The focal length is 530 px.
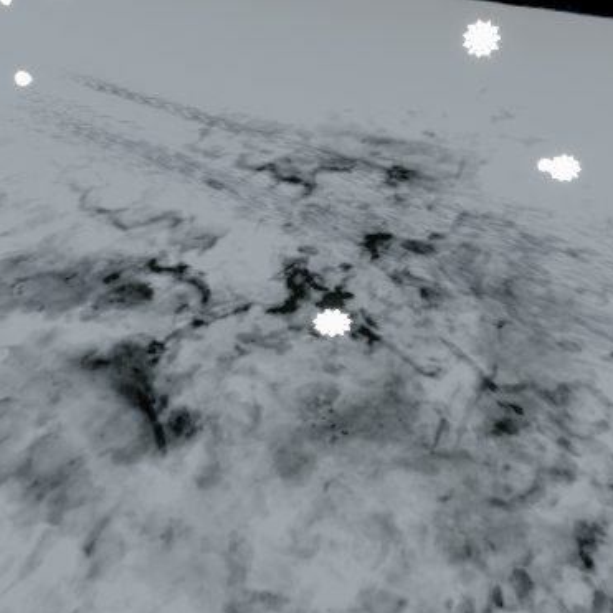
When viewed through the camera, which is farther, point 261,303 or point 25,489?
point 261,303

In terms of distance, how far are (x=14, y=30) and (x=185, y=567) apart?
7.36 meters

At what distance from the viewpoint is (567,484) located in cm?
205

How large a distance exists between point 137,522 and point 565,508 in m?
1.53

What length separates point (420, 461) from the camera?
7.02 feet

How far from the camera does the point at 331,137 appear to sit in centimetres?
413

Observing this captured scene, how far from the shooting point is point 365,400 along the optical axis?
234 centimetres

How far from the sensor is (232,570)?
1882 mm

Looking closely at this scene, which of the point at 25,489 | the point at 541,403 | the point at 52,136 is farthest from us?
the point at 52,136

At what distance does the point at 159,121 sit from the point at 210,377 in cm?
287

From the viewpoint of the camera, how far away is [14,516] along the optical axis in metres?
2.05

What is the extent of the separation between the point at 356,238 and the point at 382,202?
1.43ft

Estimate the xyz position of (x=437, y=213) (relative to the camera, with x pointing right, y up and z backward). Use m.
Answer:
(0.84, 0.61, -3.32)

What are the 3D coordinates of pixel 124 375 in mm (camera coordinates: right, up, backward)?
(-818, -294, -2475)

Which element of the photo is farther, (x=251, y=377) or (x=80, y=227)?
(x=80, y=227)

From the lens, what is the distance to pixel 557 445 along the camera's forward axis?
216 cm

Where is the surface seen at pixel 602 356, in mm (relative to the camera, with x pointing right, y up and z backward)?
(1365, -212, -2457)

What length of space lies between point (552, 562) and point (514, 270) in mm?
1523

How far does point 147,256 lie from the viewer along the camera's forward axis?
3.09 metres

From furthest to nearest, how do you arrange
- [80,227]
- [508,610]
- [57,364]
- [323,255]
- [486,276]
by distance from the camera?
[80,227] → [323,255] → [486,276] → [57,364] → [508,610]

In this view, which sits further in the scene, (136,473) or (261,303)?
(261,303)

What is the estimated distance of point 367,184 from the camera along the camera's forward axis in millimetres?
3592

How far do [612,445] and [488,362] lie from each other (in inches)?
22.3
